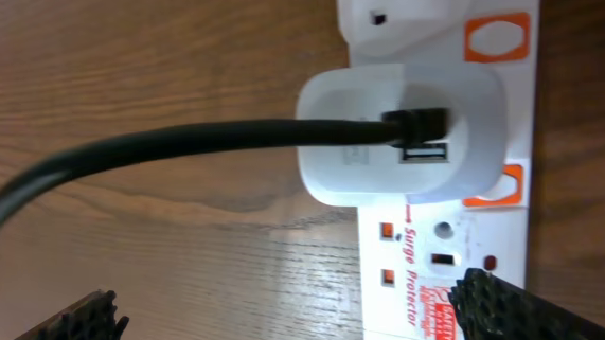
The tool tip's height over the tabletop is 10.1 cm.
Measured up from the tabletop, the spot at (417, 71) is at 5.4 cm.
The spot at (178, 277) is 0.0 cm above the tabletop.
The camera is 17.6 cm above the tabletop.
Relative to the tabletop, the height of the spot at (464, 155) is 6.0 cm.
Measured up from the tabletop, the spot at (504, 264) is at 2.3 cm.
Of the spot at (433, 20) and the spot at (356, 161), the spot at (356, 161) is higher.
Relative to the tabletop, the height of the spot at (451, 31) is 2.8 cm.
